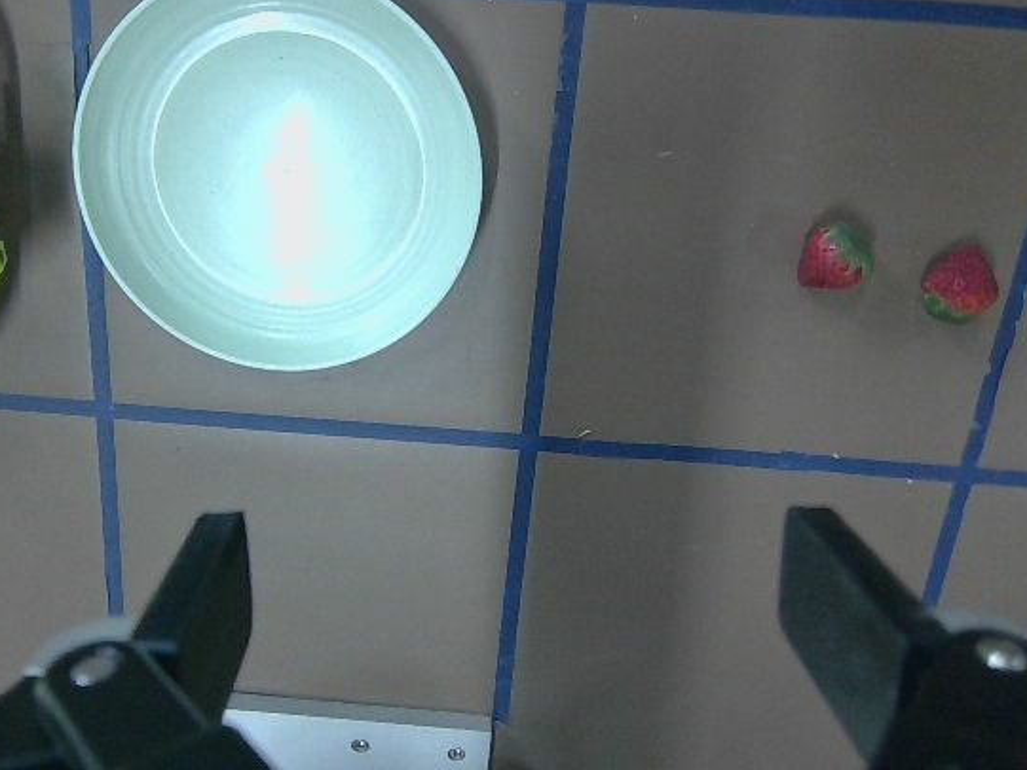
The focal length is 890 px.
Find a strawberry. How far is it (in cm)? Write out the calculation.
Pixel: (959, 281)
Edge pixels: (924, 306), (991, 269)
Size in the image = sqrt((991 - 924)**2 + (306 - 269)**2) = 77 px
True size ~ 3.5 cm
Distance from the camera = focal length * true size / size in the image = 890 * 3.5 / 77 = 40.5 cm
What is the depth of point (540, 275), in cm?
45.5
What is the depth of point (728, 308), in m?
0.46
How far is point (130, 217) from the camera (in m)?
0.44
